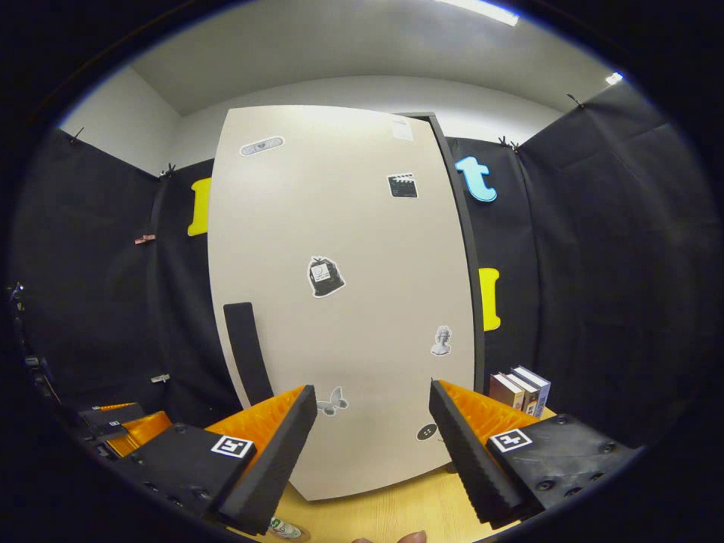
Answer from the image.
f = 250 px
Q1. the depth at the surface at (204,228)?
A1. about 75.1 centimetres

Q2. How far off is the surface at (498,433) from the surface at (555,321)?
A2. about 118.1 centimetres

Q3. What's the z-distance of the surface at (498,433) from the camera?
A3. about 6.5 centimetres

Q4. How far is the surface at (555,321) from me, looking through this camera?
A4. about 85.0 centimetres

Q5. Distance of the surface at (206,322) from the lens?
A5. about 70.9 centimetres

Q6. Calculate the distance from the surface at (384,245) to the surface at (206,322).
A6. about 73.8 centimetres

